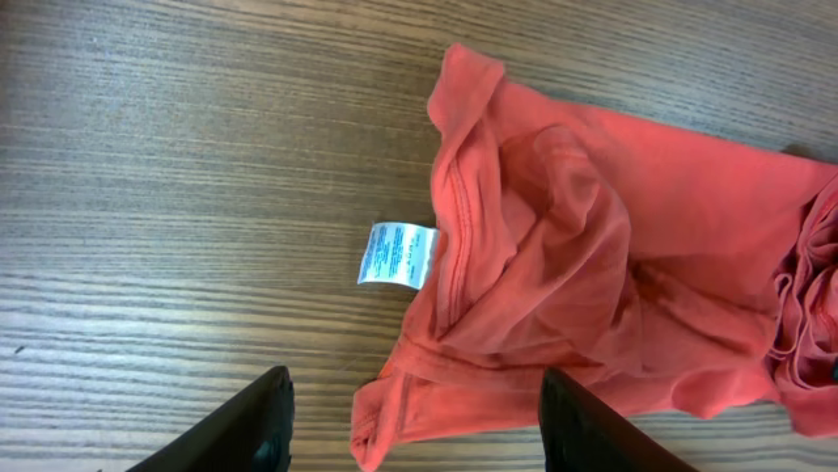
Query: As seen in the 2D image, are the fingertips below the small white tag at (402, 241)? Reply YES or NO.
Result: YES
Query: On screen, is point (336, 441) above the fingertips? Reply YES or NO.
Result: NO
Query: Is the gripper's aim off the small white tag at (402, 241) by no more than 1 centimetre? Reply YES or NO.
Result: NO
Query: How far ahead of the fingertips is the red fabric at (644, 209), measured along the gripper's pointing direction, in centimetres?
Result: approx. 15.0 centimetres
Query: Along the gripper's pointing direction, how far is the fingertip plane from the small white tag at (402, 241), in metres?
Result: approx. 0.125 metres
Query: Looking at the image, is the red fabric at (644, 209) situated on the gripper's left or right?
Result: right
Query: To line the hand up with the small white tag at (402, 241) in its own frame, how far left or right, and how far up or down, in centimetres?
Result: left: 0.8 centimetres and down: 2.6 centimetres
